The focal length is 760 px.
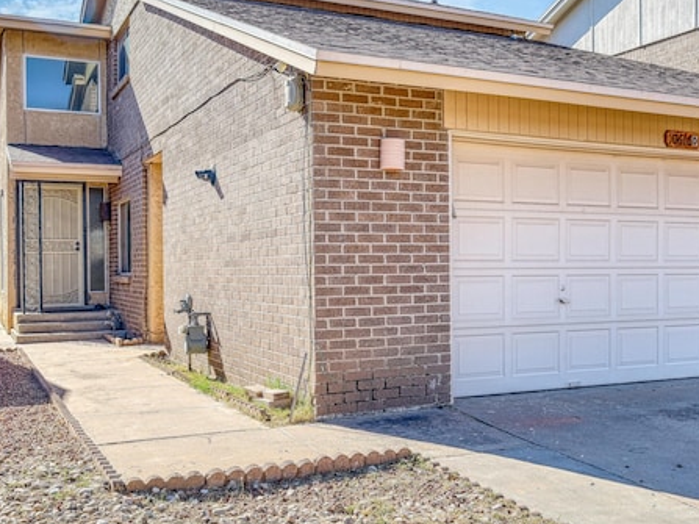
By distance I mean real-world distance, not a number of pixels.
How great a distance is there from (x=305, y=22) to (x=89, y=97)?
808 centimetres

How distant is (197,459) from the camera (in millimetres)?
4835

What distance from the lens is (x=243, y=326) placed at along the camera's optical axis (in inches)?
300

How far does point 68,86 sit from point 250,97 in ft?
27.6

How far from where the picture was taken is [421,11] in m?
12.1

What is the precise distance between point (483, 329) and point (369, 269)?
56.8 inches

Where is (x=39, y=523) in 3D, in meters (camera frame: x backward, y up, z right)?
(-3.80, -1.30, -1.53)

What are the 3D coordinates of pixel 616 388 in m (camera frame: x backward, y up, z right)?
(-7.38, -1.26, 2.66)

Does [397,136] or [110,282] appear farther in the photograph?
[110,282]

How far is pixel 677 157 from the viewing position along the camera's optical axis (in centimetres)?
780

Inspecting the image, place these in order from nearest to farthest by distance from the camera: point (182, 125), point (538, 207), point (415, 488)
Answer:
point (415, 488)
point (538, 207)
point (182, 125)

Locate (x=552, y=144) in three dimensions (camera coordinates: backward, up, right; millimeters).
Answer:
(-7094, 1111, 1926)

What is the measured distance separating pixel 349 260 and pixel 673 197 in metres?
3.89

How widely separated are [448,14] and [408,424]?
8310 millimetres

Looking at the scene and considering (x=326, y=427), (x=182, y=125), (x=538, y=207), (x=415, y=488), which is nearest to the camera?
(x=415, y=488)

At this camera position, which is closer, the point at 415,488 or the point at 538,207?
the point at 415,488

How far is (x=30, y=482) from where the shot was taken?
14.7 ft

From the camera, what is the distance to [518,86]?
6.09 m

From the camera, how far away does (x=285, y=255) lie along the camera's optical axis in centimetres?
658

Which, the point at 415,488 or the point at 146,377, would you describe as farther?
the point at 146,377

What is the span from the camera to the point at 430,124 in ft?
21.0

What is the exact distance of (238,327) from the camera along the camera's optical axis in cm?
776

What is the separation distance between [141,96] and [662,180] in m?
7.79
